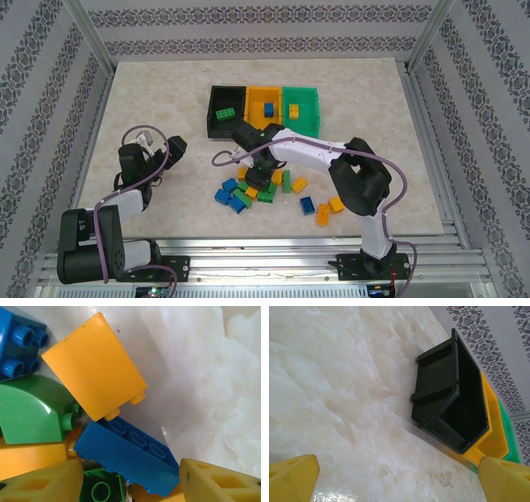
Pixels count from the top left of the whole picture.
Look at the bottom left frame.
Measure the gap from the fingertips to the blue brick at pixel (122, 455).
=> 0.4 in
